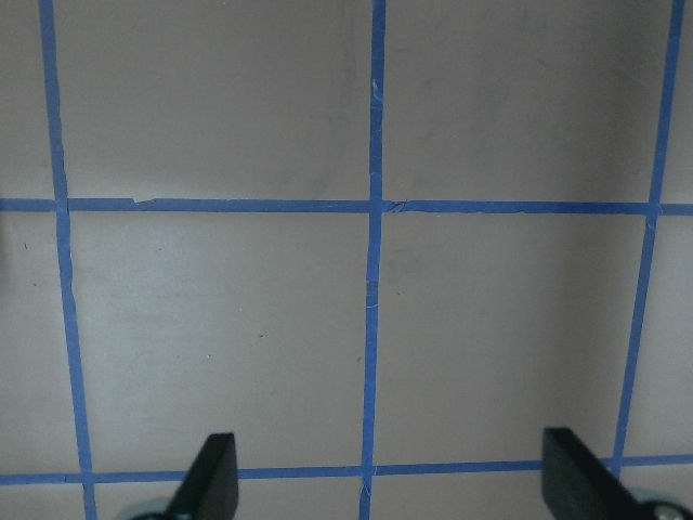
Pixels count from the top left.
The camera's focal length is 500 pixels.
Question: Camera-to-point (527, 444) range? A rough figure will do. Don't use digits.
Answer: forty-seven centimetres

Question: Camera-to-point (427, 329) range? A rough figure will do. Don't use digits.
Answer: forty-four centimetres

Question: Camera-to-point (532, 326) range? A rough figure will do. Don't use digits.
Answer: forty-four centimetres

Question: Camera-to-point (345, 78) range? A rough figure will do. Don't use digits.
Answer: thirty-nine centimetres

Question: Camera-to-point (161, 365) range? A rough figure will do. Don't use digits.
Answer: forty-three centimetres

